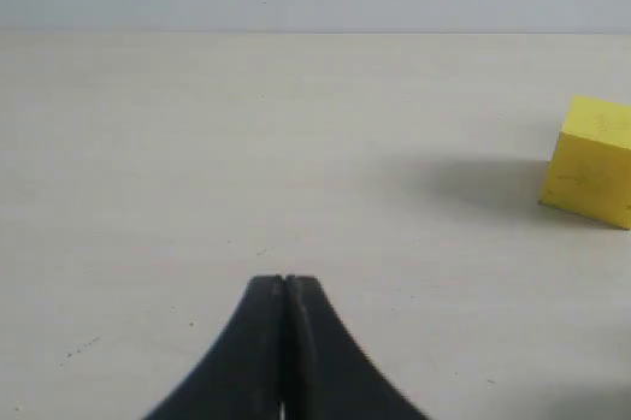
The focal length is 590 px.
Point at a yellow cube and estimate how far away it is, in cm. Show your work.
Location: (611, 147)
Endpoints: (588, 217), (623, 104)
Apparent size = √((623 − 588)² + (217 − 104)²) = 118 px
Real size ≈ 8.2 cm
Depth = focal length × real size / apparent size = 590 × 8.2 / 118 = 41.0 cm
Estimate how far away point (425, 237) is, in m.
0.40
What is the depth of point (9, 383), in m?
0.30
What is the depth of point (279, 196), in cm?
42.9
